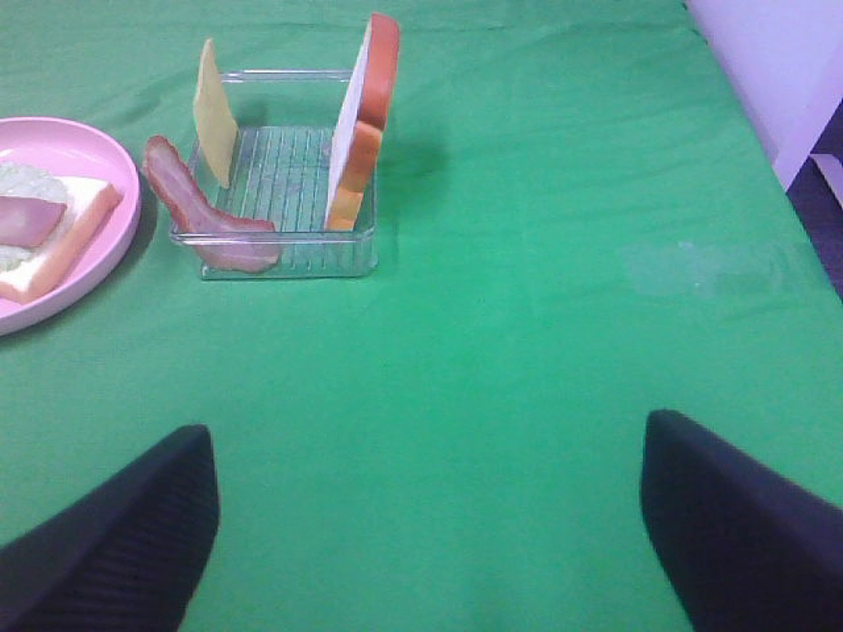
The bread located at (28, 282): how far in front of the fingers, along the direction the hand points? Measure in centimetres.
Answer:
30.4 cm
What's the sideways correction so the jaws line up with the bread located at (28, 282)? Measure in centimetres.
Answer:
24.5 cm left
